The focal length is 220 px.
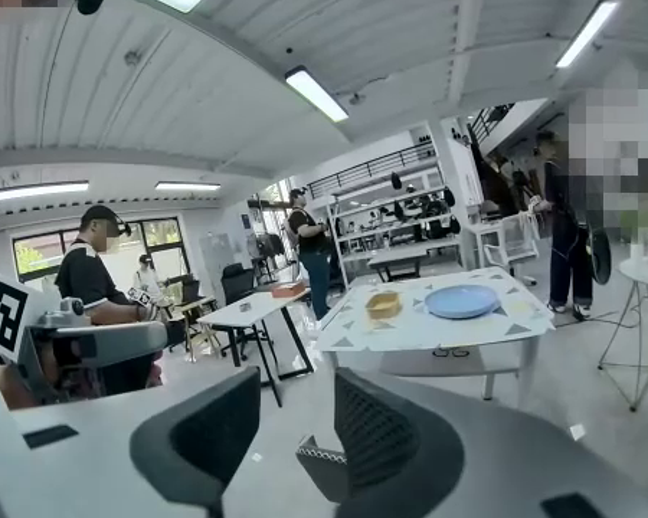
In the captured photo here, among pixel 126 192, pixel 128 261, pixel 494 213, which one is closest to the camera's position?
pixel 126 192

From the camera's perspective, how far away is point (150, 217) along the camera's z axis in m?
3.691

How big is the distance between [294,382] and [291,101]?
3108mm

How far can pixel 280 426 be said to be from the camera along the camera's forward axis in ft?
3.968

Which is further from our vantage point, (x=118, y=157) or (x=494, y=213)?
(x=494, y=213)

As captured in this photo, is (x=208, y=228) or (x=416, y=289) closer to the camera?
(x=416, y=289)

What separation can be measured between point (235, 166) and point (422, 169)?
329.6cm

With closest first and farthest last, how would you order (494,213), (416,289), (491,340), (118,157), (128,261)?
(491,340) < (416,289) < (118,157) < (128,261) < (494,213)

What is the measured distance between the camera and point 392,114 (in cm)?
336.5

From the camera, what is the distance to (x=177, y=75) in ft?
4.320

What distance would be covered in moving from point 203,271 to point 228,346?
247.0 cm

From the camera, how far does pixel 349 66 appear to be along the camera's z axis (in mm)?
1978

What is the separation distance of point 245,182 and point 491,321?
15.862 feet

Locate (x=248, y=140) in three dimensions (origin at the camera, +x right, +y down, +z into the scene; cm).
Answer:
(-114.4, -187.6, 300.8)

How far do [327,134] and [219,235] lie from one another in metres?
3.138

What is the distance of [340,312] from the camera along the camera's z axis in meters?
0.941

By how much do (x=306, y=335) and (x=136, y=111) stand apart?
3184 millimetres

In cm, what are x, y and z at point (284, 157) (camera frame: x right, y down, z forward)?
(-75.1, -201.9, 400.6)

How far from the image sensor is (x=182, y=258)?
4.297 m

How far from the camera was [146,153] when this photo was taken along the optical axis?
217.0 centimetres

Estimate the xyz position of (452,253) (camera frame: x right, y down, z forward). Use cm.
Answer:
(250.4, -10.1, 395.6)

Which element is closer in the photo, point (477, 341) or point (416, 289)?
point (477, 341)

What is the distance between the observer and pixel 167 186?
2.591 metres
